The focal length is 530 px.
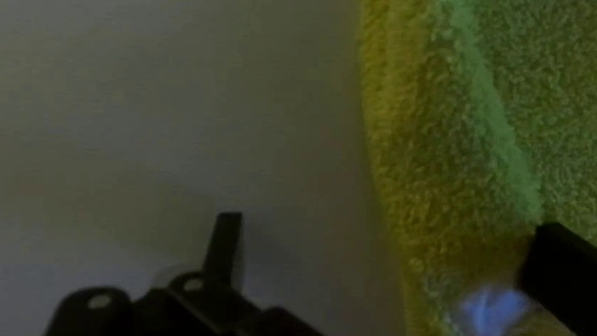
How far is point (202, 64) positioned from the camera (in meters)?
0.15

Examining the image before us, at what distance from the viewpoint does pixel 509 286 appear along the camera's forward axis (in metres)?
0.15

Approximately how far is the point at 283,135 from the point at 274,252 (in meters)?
0.04

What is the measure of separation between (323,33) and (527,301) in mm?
99

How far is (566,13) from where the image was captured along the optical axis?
0.469ft

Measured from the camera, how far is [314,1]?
0.475ft

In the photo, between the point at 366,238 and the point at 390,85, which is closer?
the point at 390,85

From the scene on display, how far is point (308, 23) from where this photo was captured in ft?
0.48

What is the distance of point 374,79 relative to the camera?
14.4cm

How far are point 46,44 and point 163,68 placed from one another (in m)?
0.03

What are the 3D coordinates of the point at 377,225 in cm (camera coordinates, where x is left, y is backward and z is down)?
(-2.4, -16.1, 1.7)

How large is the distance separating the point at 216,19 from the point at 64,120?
2.14 inches

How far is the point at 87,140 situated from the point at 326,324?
0.09m

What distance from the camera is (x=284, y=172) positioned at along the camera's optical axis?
15.7 centimetres

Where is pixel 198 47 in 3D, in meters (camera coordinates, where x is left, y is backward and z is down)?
(0.029, -0.149, -0.034)

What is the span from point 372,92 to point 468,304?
0.222 ft

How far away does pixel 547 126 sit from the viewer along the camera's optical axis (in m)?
0.15

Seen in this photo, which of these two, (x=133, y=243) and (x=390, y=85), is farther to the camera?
(x=133, y=243)

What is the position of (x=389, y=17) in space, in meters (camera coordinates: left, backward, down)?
(-0.023, -0.131, -0.038)

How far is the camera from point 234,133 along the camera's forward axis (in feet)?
0.51
